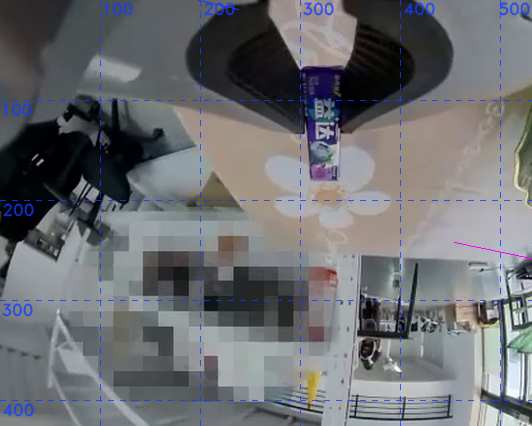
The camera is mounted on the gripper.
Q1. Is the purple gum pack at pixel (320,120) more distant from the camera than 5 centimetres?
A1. Yes.

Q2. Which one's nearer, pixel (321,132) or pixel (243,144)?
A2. Pixel (321,132).

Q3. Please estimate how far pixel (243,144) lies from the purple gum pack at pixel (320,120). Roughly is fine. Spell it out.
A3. Fourteen centimetres.

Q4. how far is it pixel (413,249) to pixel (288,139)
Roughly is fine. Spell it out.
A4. Thirty-four centimetres.

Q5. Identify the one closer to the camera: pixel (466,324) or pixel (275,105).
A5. Pixel (275,105).

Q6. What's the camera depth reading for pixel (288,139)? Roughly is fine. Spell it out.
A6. Twenty centimetres.

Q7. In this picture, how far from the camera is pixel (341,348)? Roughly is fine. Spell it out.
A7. Thirty-five centimetres.

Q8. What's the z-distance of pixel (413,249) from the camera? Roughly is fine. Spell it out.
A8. Thirty-one centimetres.

